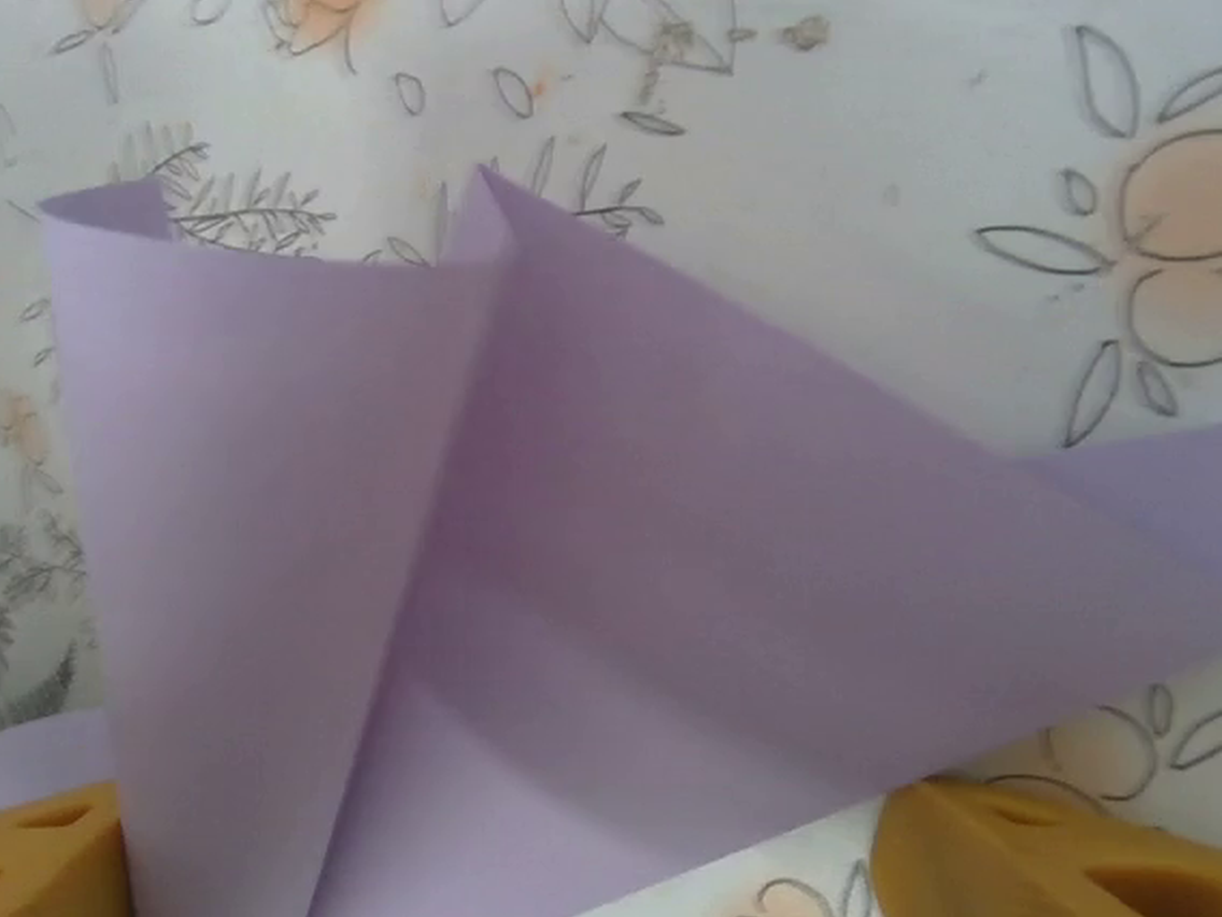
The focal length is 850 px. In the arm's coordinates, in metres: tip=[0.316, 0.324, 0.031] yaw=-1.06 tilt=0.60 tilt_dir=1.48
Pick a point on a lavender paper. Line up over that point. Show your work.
Lavender paper: pixel (556, 595)
Going straight down, the gripper lands at: (588, 774)
Error right in the image ≈ -0.003 m
Error up in the image ≈ 0.023 m
Image right, in the arm's axes = (cos(yaw), sin(yaw)) = (cos(-1.06), sin(-1.06)) = (0.489, -0.872)
Image up, in the arm's axes = (-sin(yaw), cos(yaw)) = (0.872, 0.489)
Move = error right · image right + error up · image up = -0.003 · (0.489, -0.872) + 0.023 · (0.872, 0.489) = (0.019, 0.014) m
Target = tip + move = (0.316, 0.324) + (0.019, 0.014) = (0.335, 0.338) m
Distance to move = √(0.019² + 0.014²) = 0.024 m
Lined up already (within 0.02 m)? 0.024 ≥ 0.02, so no
